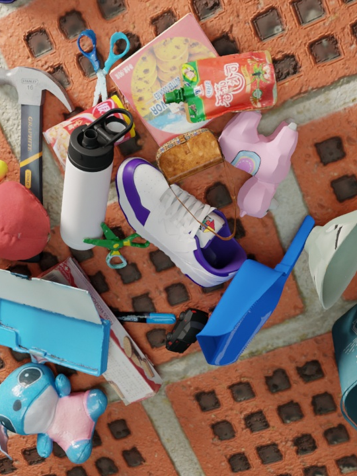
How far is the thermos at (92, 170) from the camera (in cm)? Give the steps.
Opposite edges: (111, 108), (72, 248)
True span parallel to the image plane ≈ 21.3 cm
Span in the image = sqrt((111 - 72)^2 + (248 - 108)^2) = 145 px
Focal length ≈ 610 px
Depth = focal length * true span / span in the image = 610 * 21.3 / 145 = 89.6 cm
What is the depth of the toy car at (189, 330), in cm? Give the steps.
Opposite edges: (199, 309), (173, 352)
True span parallel to the image plane ≈ 8.2 cm
Span in the image = sqrt((199 - 173)^2 + (352 - 309)^2) = 50 px
Depth = focal length * true span / span in the image = 610 * 8.2 / 50 = 100.0 cm
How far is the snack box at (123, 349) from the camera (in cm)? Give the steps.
Opposite edges: (52, 267), (149, 397)
True span parallel to the image plane ≈ 27.3 cm
Span in the image = sqrt((149 - 52)^2 + (397 - 267)^2) = 162 px
Depth = focal length * true span / span in the image = 610 * 27.3 / 162 = 102.8 cm
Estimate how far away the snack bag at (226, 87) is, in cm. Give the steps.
Opposite edges: (163, 98), (275, 75)
True span parallel to the image plane ≈ 15.8 cm
Span in the image = sqrt((275 - 163)^2 + (98 - 75)^2) = 114 px
Depth = focal length * true span / span in the image = 610 * 15.8 / 114 = 84.5 cm
